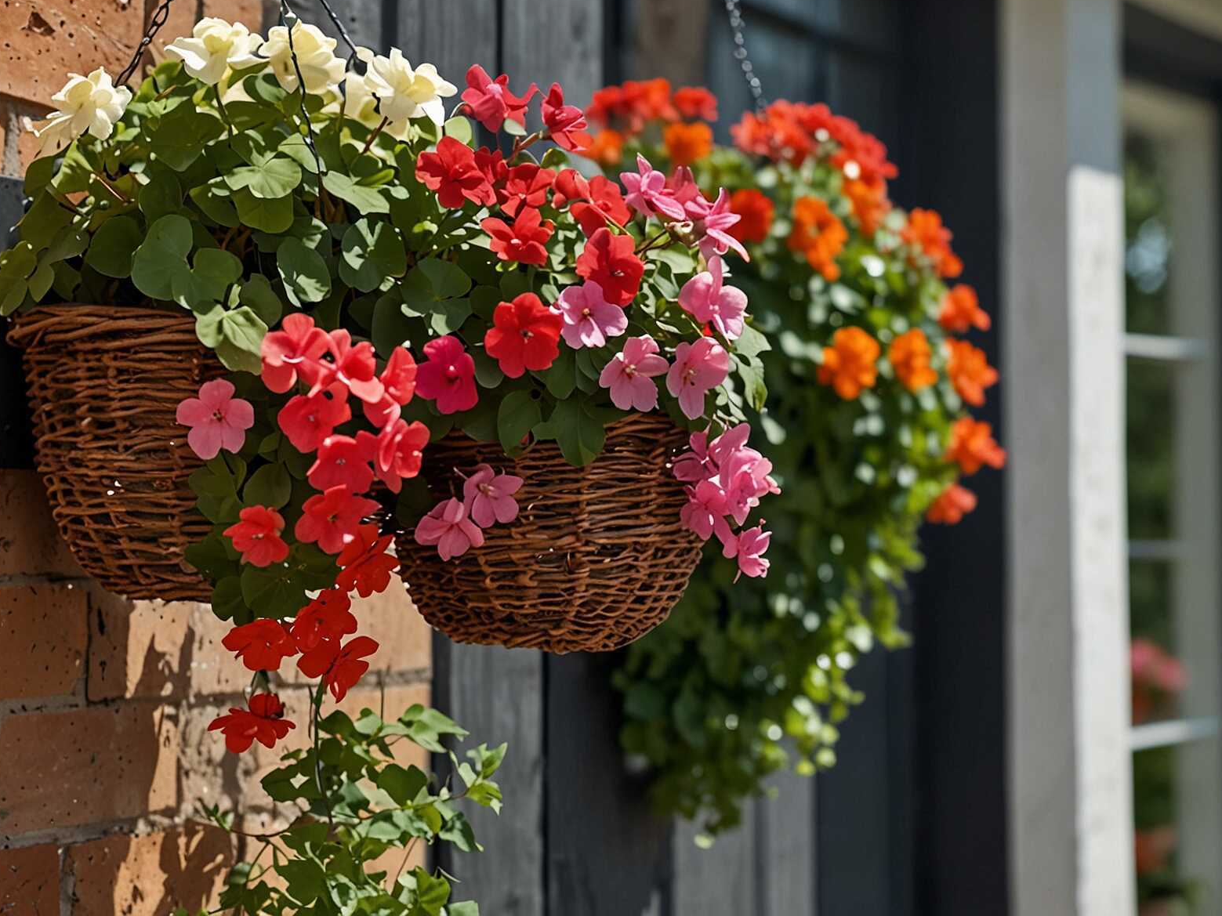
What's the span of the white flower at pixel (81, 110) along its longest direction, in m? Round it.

I'd say 0.1 meters.

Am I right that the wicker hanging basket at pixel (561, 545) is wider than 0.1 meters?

Yes.

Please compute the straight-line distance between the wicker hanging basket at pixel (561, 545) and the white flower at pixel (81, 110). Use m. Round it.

Around 0.6 meters, point to point.

